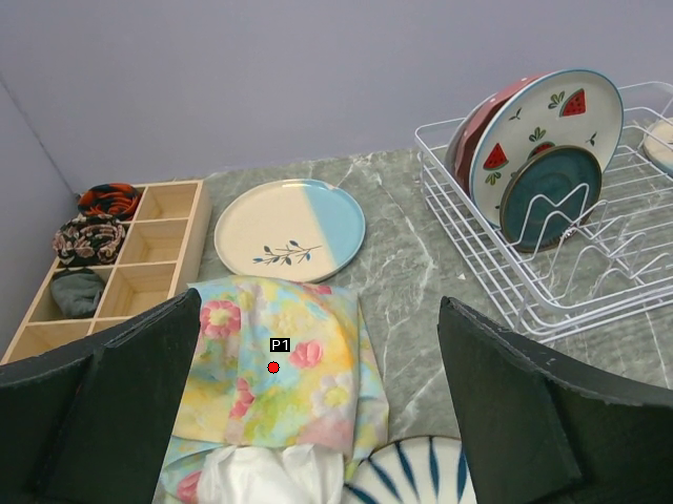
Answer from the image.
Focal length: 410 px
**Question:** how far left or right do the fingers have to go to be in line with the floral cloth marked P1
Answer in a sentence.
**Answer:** The sideways correction needed to align the end effector with the floral cloth marked P1 is 55 mm left.

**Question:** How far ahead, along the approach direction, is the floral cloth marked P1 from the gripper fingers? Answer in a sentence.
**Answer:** Only counting the approach direction, the floral cloth marked P1 is forward of the fingertip plane by 88 mm.

